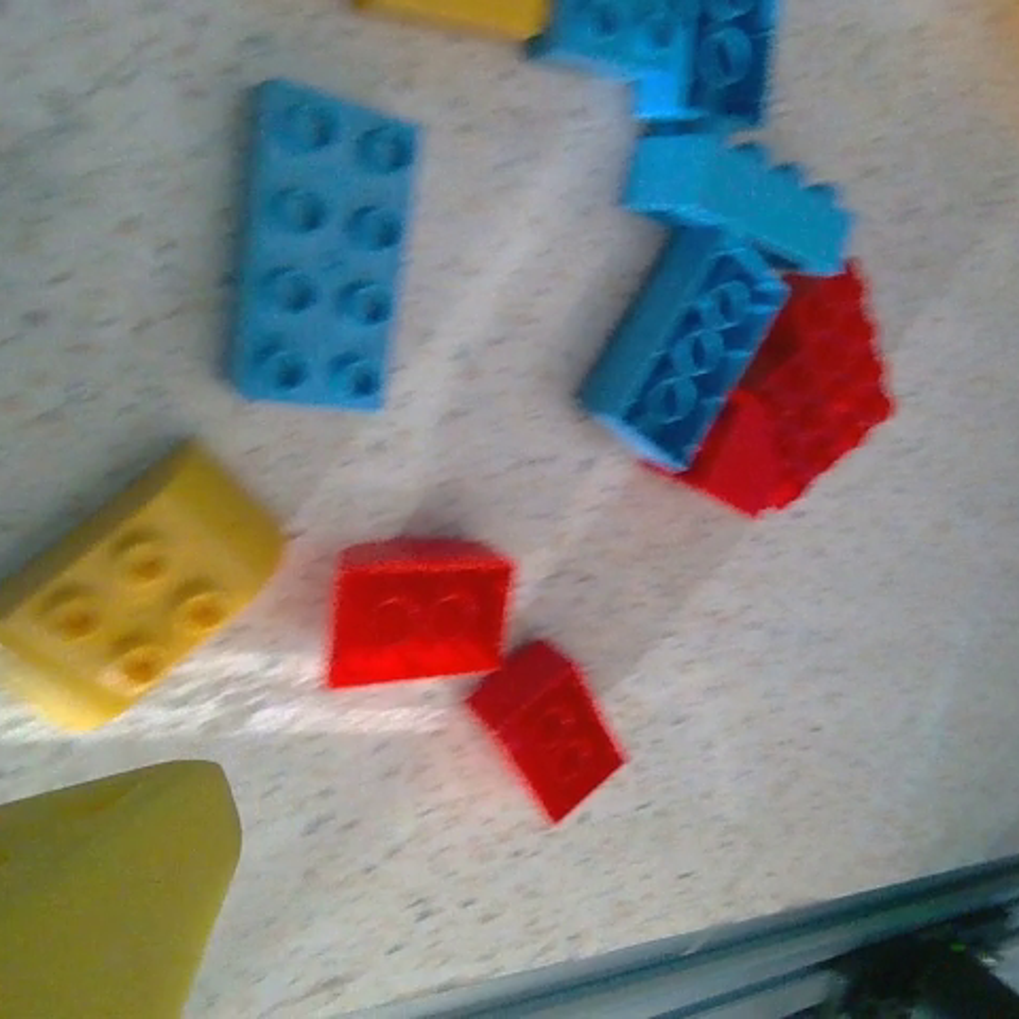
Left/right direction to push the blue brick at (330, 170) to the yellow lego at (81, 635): left.
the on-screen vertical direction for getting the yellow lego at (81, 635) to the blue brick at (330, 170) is up
